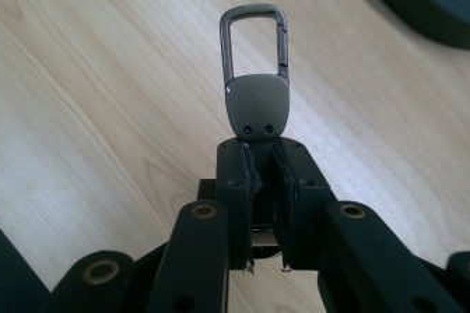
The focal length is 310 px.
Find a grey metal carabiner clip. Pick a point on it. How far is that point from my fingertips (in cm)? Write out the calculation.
Where the fingertips would meet: pixel (257, 162), depth: about 11.2 cm
Grey metal carabiner clip: pixel (256, 92), depth: about 7.8 cm
Forward = object depth - fingertip depth = 7.8 - 11.2 = -3.4 cm
Right of the fingertips: about -0.3 cm
Down from the fingertips: about -2.0 cm
Straight-line distance = sqrt(forward^2 + right^2 + down^2) = sqrt((-3.4)^2 + (-0.3)^2 + (-2.0)^2) = 4.0 cm
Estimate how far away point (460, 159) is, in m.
0.211
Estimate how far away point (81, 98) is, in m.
0.209
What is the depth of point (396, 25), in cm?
22.1
